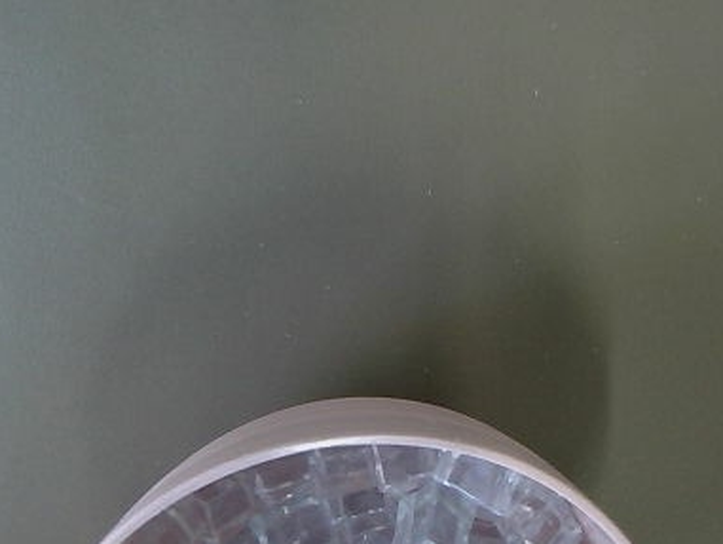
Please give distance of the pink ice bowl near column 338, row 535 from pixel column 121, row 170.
147 millimeters

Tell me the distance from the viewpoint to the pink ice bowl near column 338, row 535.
302 millimeters

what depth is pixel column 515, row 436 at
355 millimeters

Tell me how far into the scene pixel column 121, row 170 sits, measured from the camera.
319 millimeters

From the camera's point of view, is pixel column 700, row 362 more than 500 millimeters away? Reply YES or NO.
NO

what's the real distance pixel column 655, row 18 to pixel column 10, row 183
239 millimeters

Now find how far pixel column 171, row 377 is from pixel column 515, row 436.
136 millimeters

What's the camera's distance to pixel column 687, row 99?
320 millimeters

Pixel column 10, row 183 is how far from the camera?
318 millimeters

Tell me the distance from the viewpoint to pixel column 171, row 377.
341 millimeters

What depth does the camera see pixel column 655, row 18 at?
311 millimeters

